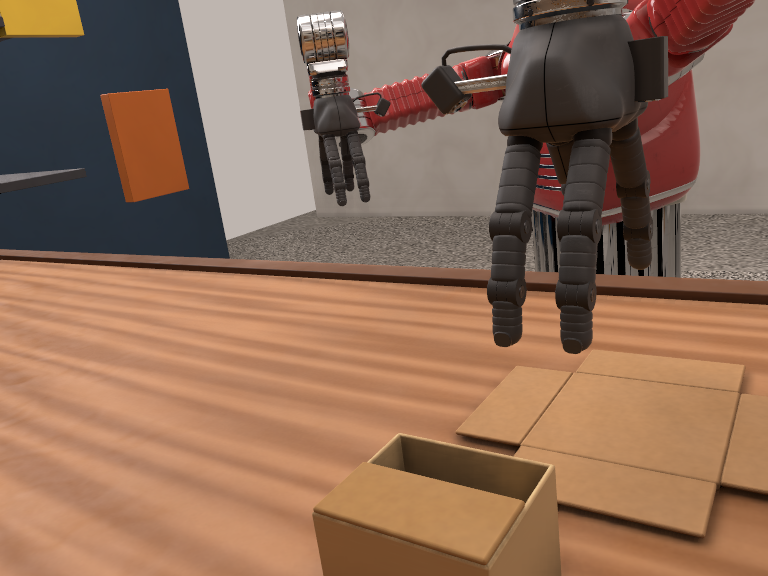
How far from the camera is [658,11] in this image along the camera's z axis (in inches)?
30.08

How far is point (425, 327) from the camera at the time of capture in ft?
2.075

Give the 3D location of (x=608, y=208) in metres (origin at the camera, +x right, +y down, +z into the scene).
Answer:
(0.355, -0.126, 1.031)

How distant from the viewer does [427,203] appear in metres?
5.654

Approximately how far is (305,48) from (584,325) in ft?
2.564

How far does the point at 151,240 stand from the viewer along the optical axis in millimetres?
3857

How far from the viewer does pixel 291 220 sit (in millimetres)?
6374

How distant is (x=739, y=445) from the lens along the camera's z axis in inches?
14.55

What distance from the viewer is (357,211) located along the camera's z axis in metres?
6.087

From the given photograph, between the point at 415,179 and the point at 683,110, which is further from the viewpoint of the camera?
the point at 415,179

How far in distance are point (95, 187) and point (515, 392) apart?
11.642 feet

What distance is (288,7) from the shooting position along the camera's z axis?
580.5cm

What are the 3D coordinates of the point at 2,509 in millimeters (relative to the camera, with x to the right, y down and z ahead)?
(-242, 141, 414)

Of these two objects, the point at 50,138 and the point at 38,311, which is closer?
the point at 38,311

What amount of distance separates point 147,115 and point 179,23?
226.4cm

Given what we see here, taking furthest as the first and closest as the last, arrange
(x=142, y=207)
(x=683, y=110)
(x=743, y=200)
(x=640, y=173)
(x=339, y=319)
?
(x=743, y=200), (x=142, y=207), (x=683, y=110), (x=339, y=319), (x=640, y=173)

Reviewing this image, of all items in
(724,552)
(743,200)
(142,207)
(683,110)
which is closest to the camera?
(724,552)

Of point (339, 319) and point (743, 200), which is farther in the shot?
point (743, 200)

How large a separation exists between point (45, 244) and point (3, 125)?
0.600 metres

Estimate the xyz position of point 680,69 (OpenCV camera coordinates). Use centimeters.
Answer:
(36.2, -26.7, 79.6)

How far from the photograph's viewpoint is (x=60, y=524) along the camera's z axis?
39.0 centimetres

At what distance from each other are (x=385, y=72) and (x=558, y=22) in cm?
541.5

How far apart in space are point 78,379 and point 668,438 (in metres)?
0.512
